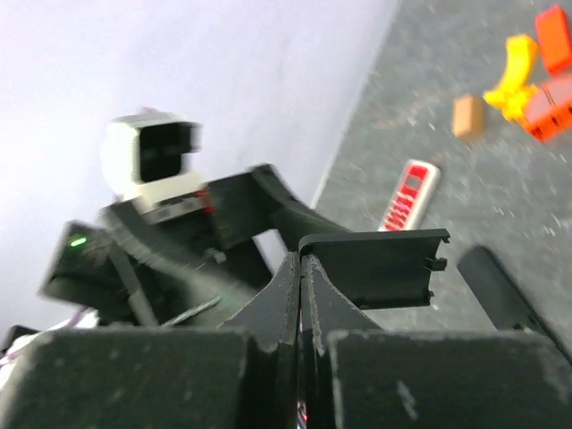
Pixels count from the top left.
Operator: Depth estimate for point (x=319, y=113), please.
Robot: 809 millimeters.
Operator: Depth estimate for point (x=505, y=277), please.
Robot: 370 millimeters.
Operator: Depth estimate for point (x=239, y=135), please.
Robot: 767 millimeters.
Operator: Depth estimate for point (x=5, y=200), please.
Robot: 658 millimeters.
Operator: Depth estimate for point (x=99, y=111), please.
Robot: 671 millimeters.
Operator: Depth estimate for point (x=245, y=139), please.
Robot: 773 millimeters.
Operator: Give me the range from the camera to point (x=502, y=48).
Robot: 471 millimeters.
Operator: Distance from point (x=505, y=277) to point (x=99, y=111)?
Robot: 658 millimeters.
